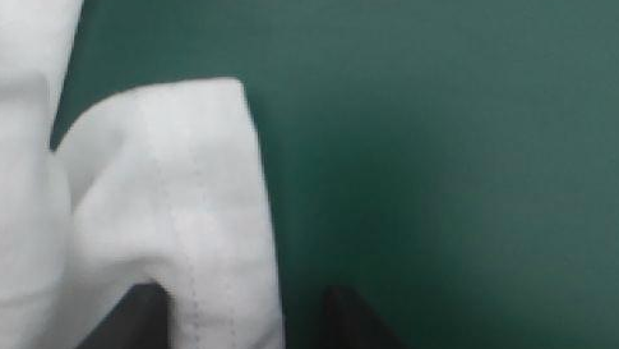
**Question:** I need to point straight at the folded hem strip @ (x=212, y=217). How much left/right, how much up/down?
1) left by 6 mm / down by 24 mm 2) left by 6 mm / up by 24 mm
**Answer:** 2

